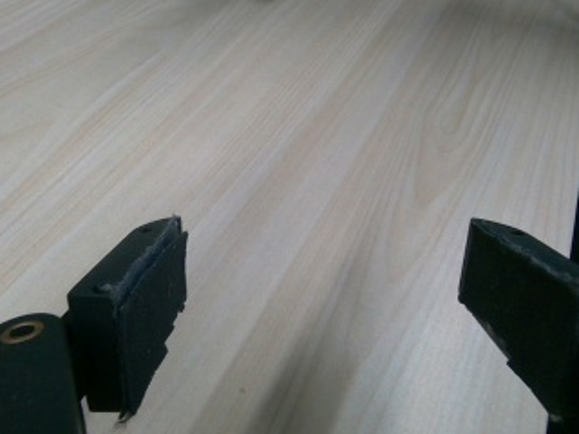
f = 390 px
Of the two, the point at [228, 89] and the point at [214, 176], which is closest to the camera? The point at [214, 176].
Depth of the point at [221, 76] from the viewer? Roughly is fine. 0.21 m.
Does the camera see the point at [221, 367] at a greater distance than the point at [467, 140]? No.
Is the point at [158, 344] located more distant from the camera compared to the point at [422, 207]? No.
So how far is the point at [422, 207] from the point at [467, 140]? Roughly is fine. 0.06 m.
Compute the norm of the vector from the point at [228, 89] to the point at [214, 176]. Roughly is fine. 0.06 m.
